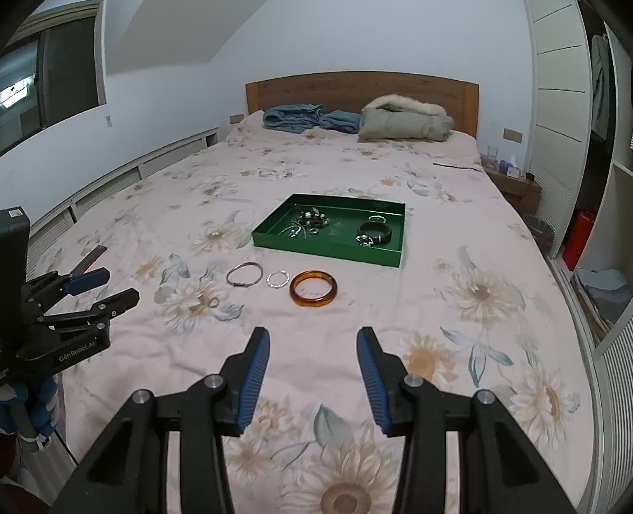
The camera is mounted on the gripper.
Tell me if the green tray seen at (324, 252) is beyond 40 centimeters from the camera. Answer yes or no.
Yes
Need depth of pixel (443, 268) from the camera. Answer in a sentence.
Measured from the camera, pixel (443, 268) is 42.1 centimeters away.
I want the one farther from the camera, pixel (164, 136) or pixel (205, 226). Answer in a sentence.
Between pixel (164, 136) and pixel (205, 226), the greater distance from the camera belongs to pixel (164, 136).
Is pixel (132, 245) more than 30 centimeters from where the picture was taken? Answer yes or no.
Yes
